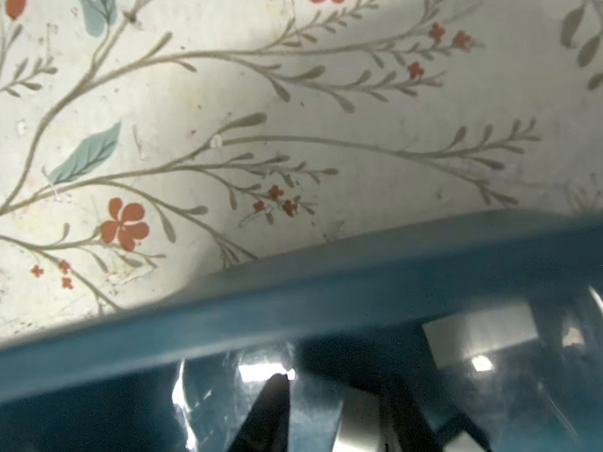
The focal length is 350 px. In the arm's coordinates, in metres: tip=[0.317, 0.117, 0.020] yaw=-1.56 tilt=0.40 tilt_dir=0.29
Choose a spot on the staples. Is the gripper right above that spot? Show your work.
Staples: at (354, 436)
Where the gripper would land: (334, 378)
Error right in the picture ≈ 0.006 m
Error up in the picture ≈ -0.015 m
Picture right, in the arm's axes = (cos(yaw), sin(yaw)) = (cos(-1.56), sin(-1.56)) = (0.011, -1.000)
Picture up, in the arm's axes = (-sin(yaw), cos(yaw)) = (1.000, 0.011)
Move = error right × picture right + error up × picture up = 0.006 × (0.011, -1.000) + (-0.015) × (1.000, 0.011) = (-0.015, -0.006) m
New position = tip + move = (0.317, 0.117) + (-0.015, -0.006) = (0.302, 0.111) m
Distance to move = √((-0.015)² + (-0.006)²) = 0.016 m
Lined up (within 0.02 m)? 0.016 < 0.02, so yes
